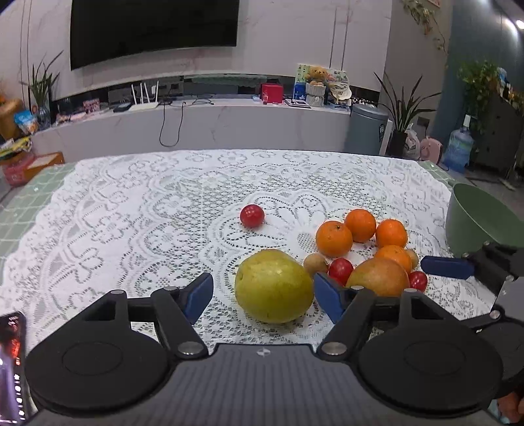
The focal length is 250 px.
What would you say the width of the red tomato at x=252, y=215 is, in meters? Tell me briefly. Just about 0.032 m.
